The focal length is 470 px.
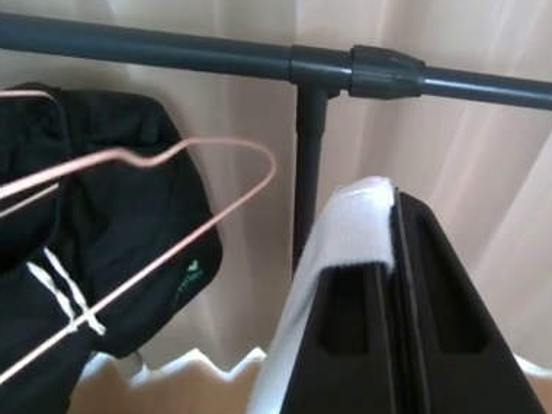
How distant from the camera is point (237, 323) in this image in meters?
1.227

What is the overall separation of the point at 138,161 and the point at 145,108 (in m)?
0.062

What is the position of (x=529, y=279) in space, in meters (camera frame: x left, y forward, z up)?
(-0.546, 0.953, -0.156)

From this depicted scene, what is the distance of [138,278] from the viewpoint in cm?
67.9

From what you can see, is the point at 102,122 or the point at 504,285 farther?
the point at 504,285

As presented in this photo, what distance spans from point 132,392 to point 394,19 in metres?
1.236

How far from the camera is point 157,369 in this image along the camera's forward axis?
4.654 ft

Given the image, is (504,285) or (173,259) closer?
(173,259)

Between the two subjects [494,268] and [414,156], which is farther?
[494,268]

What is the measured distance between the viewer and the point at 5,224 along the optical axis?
0.523m

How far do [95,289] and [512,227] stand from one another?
2.254 feet

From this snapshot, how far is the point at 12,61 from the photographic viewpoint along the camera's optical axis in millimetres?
641

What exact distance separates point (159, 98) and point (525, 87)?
49.1 centimetres

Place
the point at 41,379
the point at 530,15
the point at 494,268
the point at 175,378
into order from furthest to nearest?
the point at 175,378
the point at 494,268
the point at 41,379
the point at 530,15

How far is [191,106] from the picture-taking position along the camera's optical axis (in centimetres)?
69.2

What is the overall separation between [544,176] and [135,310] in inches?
26.16

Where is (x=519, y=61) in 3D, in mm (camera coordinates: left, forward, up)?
(-308, 571, 186)

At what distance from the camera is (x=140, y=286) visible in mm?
695

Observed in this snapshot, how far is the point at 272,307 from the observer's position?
3.759 feet

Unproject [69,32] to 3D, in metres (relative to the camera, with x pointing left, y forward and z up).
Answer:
(0.130, 0.331, 0.111)

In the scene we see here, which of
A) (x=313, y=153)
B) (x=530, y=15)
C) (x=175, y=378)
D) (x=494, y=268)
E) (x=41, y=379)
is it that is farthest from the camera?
(x=175, y=378)

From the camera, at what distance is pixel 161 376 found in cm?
141.9

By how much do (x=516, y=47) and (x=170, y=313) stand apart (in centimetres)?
66.6
